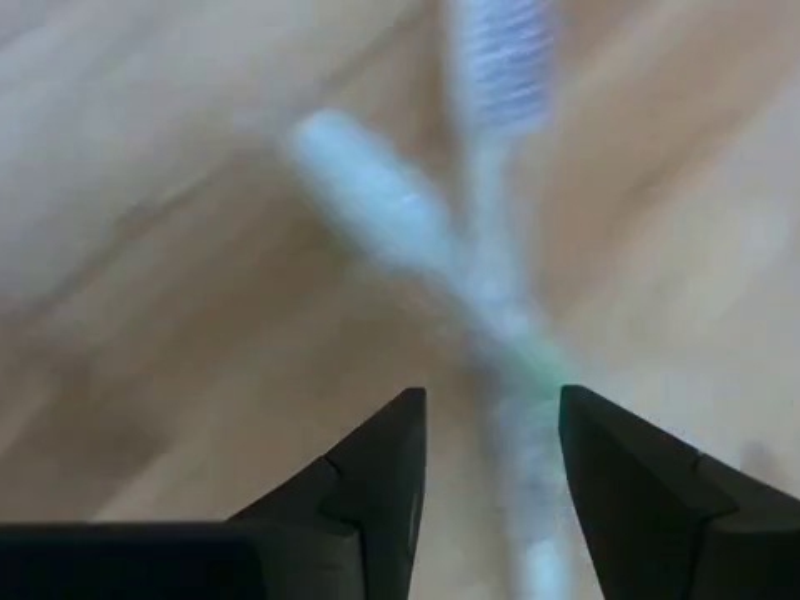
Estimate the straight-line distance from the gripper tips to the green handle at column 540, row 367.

27 millimetres.

